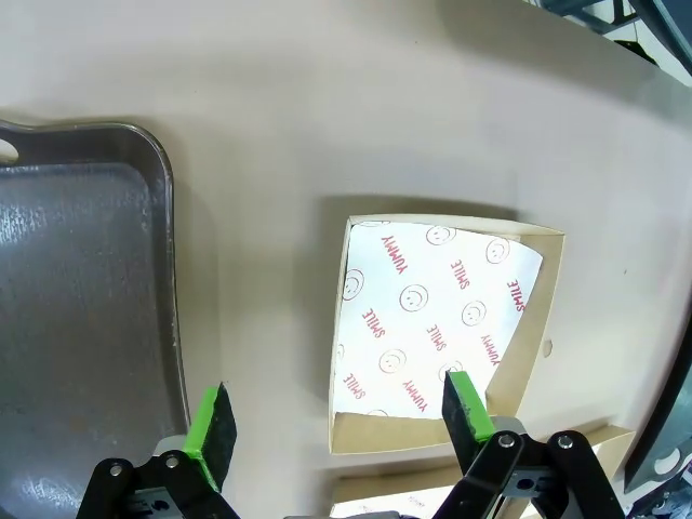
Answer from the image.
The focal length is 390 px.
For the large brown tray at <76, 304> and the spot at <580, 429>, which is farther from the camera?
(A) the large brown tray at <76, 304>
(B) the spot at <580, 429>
(B)
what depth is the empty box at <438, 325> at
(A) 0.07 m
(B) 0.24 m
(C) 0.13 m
(B)
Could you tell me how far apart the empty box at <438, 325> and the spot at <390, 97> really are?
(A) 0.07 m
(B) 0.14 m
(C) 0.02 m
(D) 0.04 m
(B)
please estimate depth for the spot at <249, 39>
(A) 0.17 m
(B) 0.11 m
(A)
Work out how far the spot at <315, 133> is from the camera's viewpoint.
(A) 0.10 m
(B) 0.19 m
(B)
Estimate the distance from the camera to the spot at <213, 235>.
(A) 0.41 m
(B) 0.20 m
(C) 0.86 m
(B)
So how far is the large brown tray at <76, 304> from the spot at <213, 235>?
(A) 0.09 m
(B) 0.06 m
(A)
